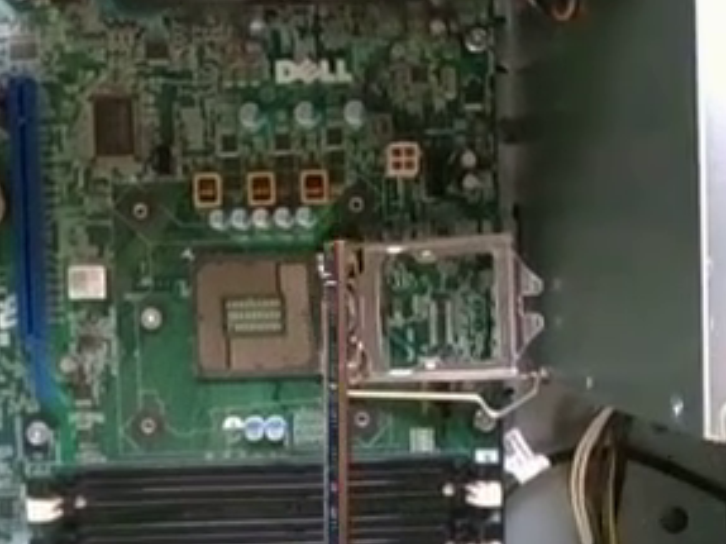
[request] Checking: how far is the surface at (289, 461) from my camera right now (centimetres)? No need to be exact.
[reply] 34
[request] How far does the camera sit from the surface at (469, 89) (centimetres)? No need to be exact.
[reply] 36
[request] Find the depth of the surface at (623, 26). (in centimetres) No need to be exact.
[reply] 26
